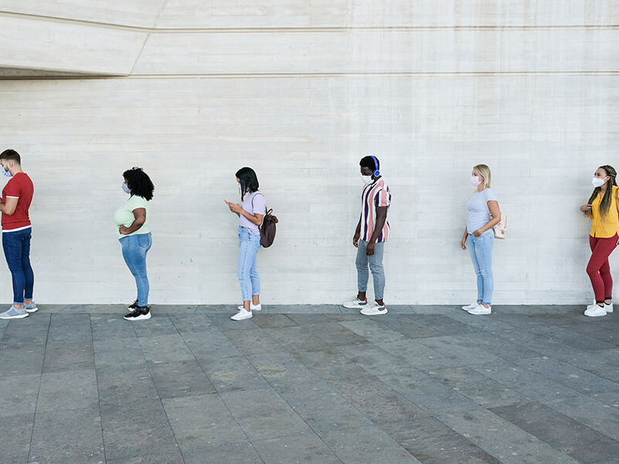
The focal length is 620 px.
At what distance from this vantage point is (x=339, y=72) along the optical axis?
25.7 ft

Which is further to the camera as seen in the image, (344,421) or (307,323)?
(307,323)

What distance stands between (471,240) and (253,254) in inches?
105

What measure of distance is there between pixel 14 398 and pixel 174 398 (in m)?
1.24

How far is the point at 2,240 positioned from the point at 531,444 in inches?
248

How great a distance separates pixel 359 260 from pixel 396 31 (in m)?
2.94

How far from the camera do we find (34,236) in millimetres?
8055

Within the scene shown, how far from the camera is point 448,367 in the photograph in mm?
5529

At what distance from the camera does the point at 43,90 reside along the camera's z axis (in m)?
7.88

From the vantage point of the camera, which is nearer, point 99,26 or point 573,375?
point 573,375

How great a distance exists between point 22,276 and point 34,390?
9.15 ft

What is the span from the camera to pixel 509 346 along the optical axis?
623 cm

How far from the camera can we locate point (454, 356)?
589 centimetres

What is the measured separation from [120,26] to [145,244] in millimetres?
2705

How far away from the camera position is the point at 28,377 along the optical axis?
5.34 meters

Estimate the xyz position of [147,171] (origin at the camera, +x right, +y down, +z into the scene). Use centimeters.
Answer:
(-207, -77, 795)

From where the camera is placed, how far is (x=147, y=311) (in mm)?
7433

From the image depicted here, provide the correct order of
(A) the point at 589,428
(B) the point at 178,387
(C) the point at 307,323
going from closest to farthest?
(A) the point at 589,428 → (B) the point at 178,387 → (C) the point at 307,323

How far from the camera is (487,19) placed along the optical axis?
7783 mm

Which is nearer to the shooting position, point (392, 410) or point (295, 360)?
point (392, 410)

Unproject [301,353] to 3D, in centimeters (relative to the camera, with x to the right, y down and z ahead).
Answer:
(-7, 118, 598)

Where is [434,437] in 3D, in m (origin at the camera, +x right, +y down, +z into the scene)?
(0.83, 1.36, 4.07)

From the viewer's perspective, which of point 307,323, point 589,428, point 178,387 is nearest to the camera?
point 589,428
